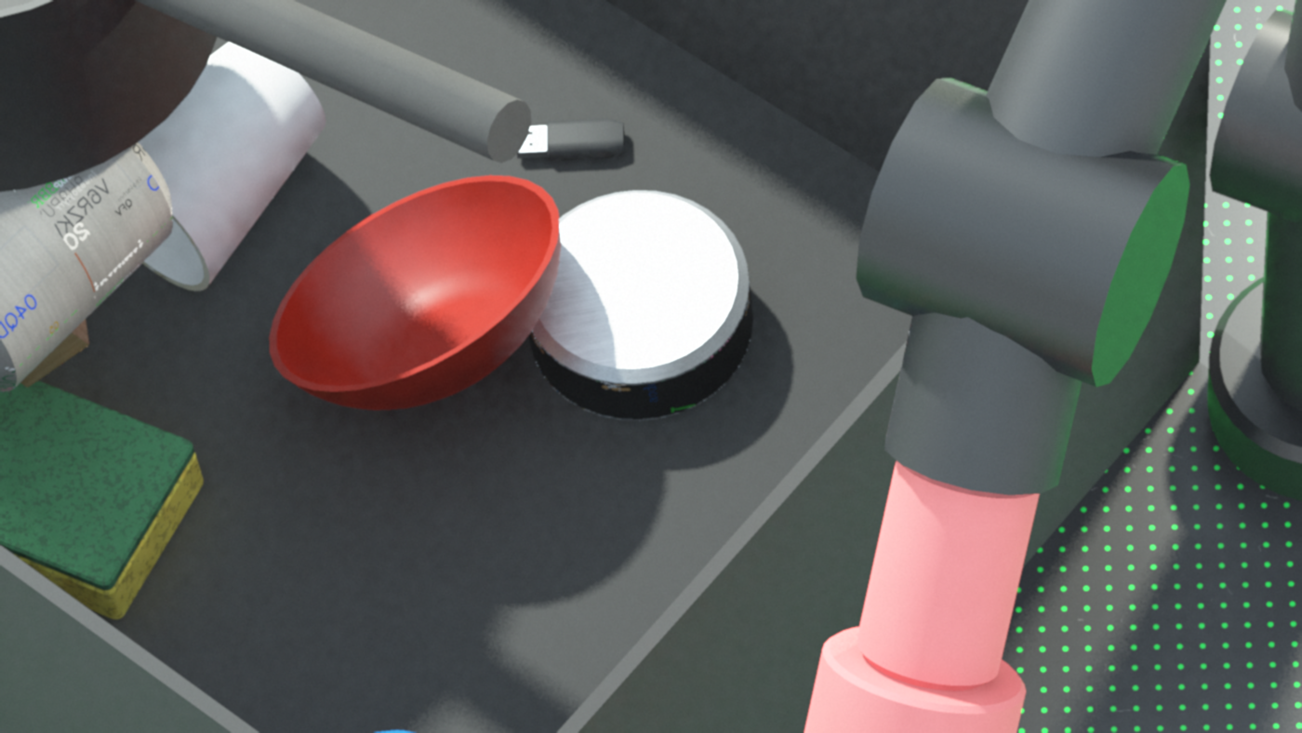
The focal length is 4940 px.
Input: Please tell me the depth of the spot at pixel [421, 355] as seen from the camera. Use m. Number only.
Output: 1.84
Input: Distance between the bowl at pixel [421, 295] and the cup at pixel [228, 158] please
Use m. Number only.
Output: 0.09
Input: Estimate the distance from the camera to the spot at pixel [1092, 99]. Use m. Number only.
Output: 1.37
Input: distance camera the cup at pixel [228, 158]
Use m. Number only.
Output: 1.85
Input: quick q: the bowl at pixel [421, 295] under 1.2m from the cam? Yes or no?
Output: No.
